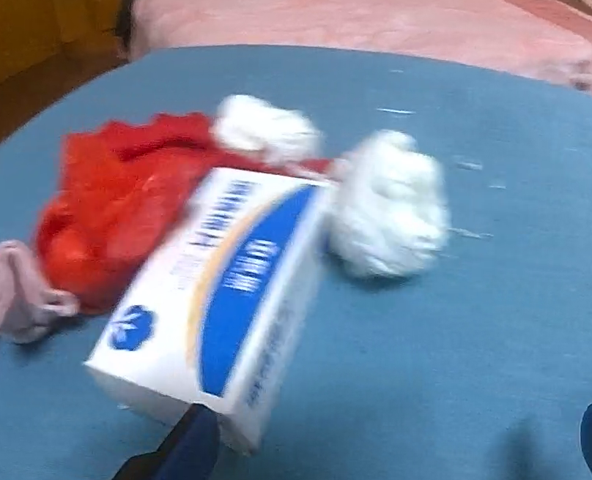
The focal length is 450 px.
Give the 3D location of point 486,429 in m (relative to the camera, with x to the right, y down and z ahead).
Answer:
(0.058, 0.060, 0.124)

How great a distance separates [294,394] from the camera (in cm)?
14.7

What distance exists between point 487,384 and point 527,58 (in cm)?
58.1

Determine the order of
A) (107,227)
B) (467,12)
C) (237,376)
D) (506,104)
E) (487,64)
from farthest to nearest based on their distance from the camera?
(467,12) → (487,64) → (506,104) → (107,227) → (237,376)

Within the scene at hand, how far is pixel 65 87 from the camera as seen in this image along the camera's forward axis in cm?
225.2

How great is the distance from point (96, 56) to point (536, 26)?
2760 mm

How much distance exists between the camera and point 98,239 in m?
0.160

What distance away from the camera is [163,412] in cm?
13.4

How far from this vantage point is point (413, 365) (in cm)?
14.7

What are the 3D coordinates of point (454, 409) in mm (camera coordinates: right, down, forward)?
(50, 55, 132)

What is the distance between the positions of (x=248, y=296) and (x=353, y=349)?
44mm

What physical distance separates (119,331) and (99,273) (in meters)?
0.034

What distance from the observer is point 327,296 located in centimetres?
17.7

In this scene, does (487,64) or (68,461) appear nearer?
(68,461)

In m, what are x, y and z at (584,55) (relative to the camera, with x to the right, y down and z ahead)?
(0.448, -0.320, 0.582)

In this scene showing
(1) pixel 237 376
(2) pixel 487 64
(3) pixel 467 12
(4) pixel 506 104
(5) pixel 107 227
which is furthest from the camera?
(3) pixel 467 12

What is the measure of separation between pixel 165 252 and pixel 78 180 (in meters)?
0.046

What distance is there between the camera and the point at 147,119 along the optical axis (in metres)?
0.335

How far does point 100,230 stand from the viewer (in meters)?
0.160

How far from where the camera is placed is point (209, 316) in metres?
0.138

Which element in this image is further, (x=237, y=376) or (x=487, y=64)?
(x=487, y=64)

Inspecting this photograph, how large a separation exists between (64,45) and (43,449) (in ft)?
10.684

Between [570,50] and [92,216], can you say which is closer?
[92,216]
